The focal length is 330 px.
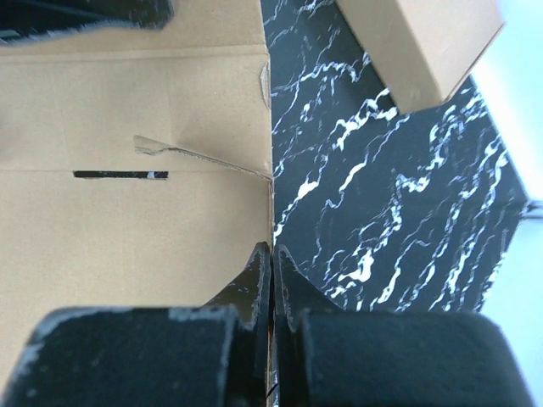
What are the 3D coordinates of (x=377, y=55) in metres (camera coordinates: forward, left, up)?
(0.381, -0.119, 0.175)

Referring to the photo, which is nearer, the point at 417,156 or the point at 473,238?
the point at 417,156

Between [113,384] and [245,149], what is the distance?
0.504ft

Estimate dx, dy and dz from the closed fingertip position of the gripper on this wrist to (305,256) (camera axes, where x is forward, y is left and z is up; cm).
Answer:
(20.0, -3.4, -3.2)

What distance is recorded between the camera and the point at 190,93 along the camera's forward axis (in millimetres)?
172

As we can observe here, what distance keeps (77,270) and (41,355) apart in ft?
0.59

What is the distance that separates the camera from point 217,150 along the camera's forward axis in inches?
6.98

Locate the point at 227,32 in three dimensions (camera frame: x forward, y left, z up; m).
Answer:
(0.164, 0.023, 0.087)

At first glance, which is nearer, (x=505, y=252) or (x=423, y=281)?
(x=423, y=281)

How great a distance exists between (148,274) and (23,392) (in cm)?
16.4

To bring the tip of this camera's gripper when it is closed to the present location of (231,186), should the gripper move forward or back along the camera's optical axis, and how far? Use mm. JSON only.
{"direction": "forward", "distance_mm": 30}

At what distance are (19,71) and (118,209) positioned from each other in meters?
0.09

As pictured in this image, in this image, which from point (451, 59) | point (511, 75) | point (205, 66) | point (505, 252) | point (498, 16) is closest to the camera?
point (205, 66)

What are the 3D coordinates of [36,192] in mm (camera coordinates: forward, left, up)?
(183, 133, 8)

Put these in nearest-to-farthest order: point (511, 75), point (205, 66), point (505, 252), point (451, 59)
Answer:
point (205, 66) → point (451, 59) → point (511, 75) → point (505, 252)

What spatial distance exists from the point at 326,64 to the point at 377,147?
11.7 cm

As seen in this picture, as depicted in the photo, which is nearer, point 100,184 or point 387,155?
point 100,184

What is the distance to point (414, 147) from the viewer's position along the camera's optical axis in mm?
438

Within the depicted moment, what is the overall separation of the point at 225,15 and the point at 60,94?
0.319ft

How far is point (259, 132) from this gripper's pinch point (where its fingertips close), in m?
0.06

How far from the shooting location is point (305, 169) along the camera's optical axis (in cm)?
34.6

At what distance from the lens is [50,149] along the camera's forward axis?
180 millimetres

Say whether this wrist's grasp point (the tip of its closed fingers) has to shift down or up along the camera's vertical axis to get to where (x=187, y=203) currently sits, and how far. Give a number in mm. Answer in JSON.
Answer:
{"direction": "up", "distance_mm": 22}

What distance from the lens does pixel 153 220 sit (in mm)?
181

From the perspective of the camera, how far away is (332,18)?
0.36 m

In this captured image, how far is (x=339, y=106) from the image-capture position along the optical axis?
36.9cm

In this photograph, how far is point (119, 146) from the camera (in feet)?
0.58
